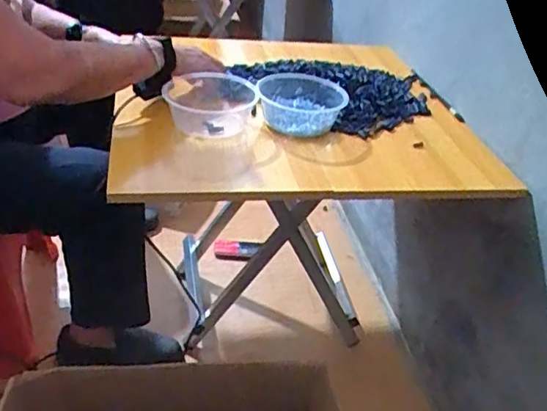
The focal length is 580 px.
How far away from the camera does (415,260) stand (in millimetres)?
1251

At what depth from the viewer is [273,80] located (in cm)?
99.0

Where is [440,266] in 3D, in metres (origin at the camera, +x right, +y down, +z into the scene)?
(0.328, 0.119, 1.133)

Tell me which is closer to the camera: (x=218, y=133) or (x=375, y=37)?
(x=218, y=133)

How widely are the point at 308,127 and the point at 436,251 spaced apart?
1.366 ft

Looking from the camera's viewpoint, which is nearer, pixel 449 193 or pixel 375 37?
pixel 449 193

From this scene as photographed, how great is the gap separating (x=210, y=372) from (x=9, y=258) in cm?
42.1

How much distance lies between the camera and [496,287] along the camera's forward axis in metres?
0.95

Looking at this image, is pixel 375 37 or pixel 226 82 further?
pixel 375 37

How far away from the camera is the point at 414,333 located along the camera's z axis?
1.22 metres

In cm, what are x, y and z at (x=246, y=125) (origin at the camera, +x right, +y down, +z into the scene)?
(-4.3, -12.7, 92.2)

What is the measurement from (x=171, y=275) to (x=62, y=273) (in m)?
0.29

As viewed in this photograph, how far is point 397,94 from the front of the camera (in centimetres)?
103.5

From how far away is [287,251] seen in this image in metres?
1.34

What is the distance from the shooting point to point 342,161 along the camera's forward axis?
878mm

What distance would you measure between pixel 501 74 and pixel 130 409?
2.628ft

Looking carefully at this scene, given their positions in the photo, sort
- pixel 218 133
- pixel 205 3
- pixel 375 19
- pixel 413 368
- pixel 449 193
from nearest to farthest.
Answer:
pixel 449 193 → pixel 218 133 → pixel 413 368 → pixel 375 19 → pixel 205 3

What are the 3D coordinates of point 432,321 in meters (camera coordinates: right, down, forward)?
(0.323, 0.235, 1.167)

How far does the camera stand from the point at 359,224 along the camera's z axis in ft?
5.01

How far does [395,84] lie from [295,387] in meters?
0.58

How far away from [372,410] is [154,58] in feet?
2.61

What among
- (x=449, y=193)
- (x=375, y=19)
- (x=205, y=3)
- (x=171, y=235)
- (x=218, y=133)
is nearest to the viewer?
(x=449, y=193)

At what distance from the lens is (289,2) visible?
2.38 metres
